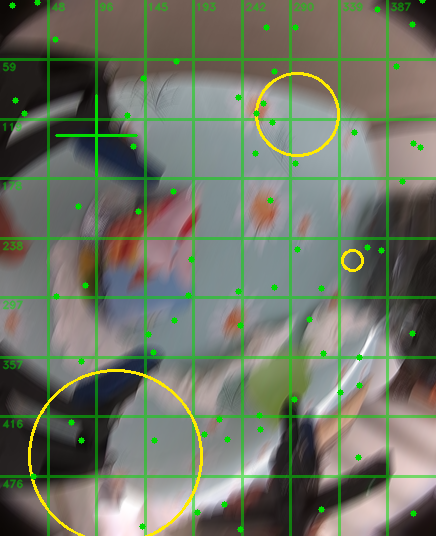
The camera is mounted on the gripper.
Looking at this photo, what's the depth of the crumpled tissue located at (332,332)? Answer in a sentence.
The depth at the crumpled tissue located at (332,332) is 7.6in.
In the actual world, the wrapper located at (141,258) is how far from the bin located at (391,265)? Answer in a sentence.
Taking depth into account, the wrapper located at (141,258) and the bin located at (391,265) are 10.0in apart.
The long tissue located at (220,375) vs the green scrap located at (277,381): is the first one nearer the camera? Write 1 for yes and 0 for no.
1
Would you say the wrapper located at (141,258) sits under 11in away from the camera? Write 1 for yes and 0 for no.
1
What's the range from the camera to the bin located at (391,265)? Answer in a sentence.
The distance from the camera to the bin located at (391,265) comes out to 6.9in.
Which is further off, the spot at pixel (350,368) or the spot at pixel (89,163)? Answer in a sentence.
Between the spot at pixel (350,368) and the spot at pixel (89,163), the more distant from the lens is the spot at pixel (350,368).
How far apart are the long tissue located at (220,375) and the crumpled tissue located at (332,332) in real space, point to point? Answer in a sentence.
The 3D distance between the long tissue located at (220,375) and the crumpled tissue located at (332,332) comes to 5.2in.
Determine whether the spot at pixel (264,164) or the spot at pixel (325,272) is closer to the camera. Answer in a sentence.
Of the spot at pixel (264,164) and the spot at pixel (325,272), nearest the camera position is the spot at pixel (264,164).
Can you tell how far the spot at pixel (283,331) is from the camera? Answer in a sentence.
The spot at pixel (283,331) appears at a camera distance of 7.0in.
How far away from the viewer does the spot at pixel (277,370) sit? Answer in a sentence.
The camera sees the spot at pixel (277,370) at a depth of 7.4in.
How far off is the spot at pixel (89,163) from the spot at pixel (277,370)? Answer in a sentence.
The direct distance between the spot at pixel (277,370) and the spot at pixel (89,163) works out to 9.8in.
